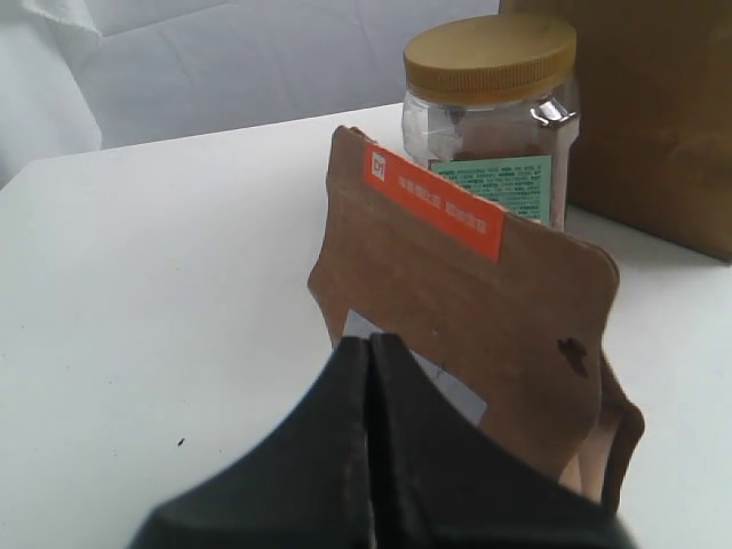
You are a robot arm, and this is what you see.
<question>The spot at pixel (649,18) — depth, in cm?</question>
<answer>30.2 cm</answer>
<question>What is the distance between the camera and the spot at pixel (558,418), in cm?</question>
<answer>15.2 cm</answer>
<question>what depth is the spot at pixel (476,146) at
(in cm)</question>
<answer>27.9 cm</answer>
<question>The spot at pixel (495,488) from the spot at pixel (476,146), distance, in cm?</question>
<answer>23.5 cm</answer>
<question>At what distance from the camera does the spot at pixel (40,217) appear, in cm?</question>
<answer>56.3 cm</answer>
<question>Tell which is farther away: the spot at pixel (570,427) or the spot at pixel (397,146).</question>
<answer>the spot at pixel (397,146)</answer>
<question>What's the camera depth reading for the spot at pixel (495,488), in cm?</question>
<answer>6.1 cm</answer>
